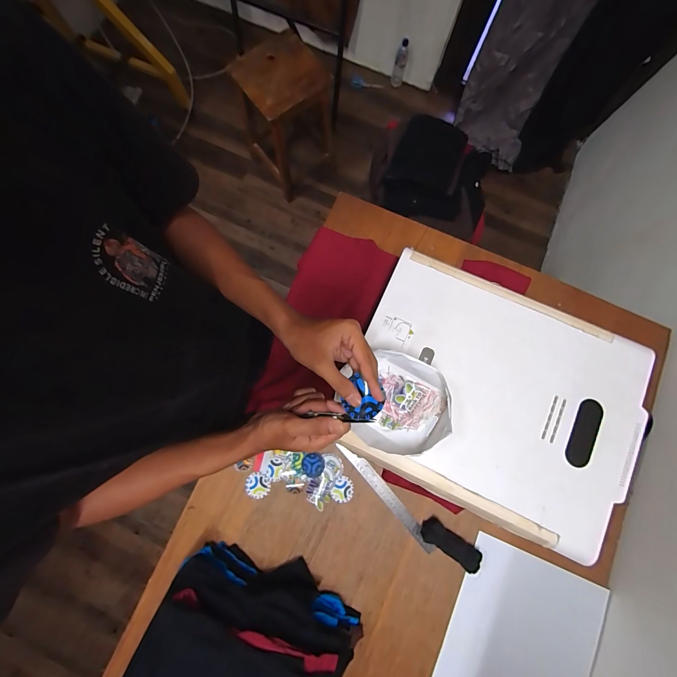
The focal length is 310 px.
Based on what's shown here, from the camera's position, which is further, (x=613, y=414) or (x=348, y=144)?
(x=348, y=144)

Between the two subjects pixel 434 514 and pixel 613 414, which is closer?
pixel 613 414

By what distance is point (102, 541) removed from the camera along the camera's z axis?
139.5 cm

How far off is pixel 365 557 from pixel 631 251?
1860 millimetres

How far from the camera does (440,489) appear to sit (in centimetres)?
54.9

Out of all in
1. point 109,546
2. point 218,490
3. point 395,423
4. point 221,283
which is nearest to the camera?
point 221,283

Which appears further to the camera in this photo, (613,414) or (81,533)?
(81,533)

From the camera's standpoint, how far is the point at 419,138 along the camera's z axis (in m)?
1.148

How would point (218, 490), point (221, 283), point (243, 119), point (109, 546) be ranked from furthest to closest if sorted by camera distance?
1. point (243, 119)
2. point (109, 546)
3. point (218, 490)
4. point (221, 283)

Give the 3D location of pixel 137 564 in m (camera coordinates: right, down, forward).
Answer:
(-0.902, 1.010, 1.375)

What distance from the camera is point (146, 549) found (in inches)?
54.85

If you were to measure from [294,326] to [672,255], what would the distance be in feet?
6.499

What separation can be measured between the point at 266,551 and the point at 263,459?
194 mm

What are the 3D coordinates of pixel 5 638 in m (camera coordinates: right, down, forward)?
(-1.460, 1.310, 1.332)

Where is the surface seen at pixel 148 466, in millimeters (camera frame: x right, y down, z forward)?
(-241, 162, 386)

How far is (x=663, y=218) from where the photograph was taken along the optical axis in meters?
1.448

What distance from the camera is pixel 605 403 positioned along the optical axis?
568mm

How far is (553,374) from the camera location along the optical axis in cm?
57.9

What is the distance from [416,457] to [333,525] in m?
0.289

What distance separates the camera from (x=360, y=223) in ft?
2.625

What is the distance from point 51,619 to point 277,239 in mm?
1983

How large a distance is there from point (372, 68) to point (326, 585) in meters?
2.515

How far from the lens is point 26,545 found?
27.5cm
